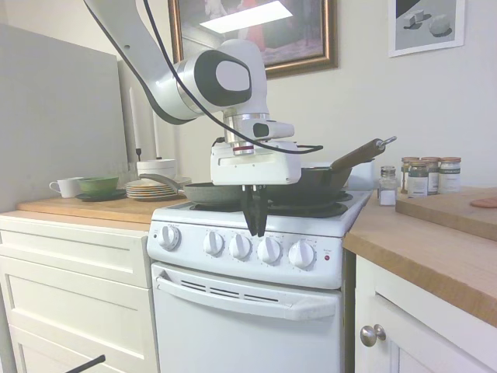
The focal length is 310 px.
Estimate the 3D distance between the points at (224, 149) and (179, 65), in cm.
17.5
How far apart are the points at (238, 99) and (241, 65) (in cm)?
5.1
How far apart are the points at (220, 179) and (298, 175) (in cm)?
17.0
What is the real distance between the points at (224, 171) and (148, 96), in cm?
19.2
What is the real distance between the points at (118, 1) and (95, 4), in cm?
3.1
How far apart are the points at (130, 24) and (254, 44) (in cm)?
20.3
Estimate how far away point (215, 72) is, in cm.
45.4
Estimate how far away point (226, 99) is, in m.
0.473
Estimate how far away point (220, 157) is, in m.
0.612
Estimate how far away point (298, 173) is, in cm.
51.8
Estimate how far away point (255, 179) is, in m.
0.553
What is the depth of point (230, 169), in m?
0.595
